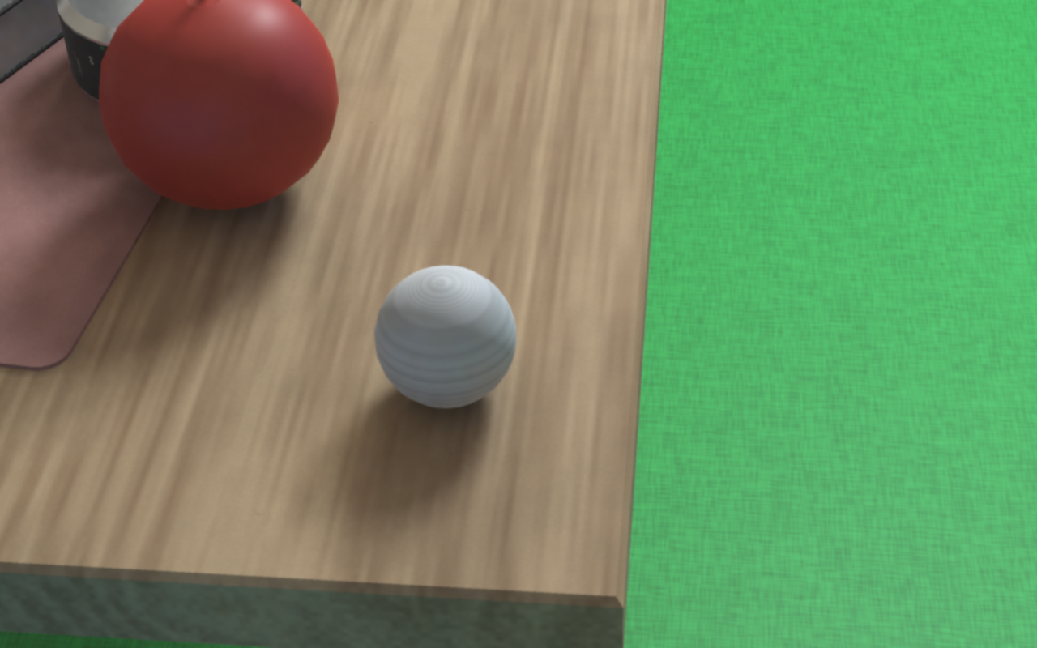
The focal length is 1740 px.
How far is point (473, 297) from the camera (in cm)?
47.4
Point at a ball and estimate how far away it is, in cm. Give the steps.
Location: (445, 336)
Endpoints: (374, 336), (516, 336)
Span in pixels = 516 - 374 = 142 px
Physical span ≈ 3.9 cm
Distance from the camera = focal length · physical span / span in pixels = 1740 · 3.9 / 142 = 47.8 cm
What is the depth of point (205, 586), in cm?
45.2
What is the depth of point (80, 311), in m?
0.53
